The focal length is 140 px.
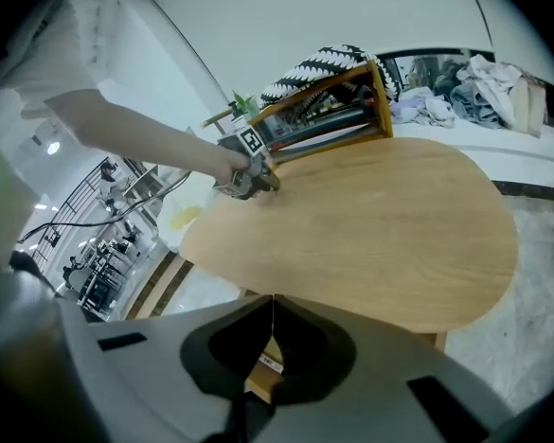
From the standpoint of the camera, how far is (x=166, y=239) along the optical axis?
125.4cm

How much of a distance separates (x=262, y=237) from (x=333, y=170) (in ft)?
0.841

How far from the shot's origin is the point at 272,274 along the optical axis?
0.754ft

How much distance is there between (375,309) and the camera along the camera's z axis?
125 millimetres

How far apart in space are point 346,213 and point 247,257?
0.693ft

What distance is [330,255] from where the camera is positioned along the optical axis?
0.203m

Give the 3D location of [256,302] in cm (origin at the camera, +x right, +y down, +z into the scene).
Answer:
(-1.5, 5.7, 9.2)

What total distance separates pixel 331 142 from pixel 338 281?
65.3cm

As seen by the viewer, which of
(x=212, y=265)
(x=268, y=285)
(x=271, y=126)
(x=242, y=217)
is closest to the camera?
(x=268, y=285)

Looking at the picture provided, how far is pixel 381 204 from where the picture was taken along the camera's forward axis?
21.5 centimetres

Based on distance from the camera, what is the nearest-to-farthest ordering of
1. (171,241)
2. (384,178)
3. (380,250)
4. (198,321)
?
(198,321), (380,250), (384,178), (171,241)

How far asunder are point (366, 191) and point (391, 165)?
0.366 feet

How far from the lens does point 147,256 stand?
1.449 m

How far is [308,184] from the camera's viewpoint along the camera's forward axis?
0.376 m

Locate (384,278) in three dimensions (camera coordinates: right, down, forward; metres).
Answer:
(0.130, 0.067, 0.141)

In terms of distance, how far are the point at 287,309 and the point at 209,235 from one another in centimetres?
44.5

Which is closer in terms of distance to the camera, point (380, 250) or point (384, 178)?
point (380, 250)

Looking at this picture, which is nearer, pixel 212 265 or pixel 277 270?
pixel 277 270

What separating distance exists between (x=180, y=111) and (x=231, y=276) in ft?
4.818

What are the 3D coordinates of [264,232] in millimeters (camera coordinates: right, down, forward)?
(-28, 25, 322)

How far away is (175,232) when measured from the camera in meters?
1.244

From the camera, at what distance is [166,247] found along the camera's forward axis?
144.7cm

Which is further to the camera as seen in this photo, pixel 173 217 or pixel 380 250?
pixel 173 217
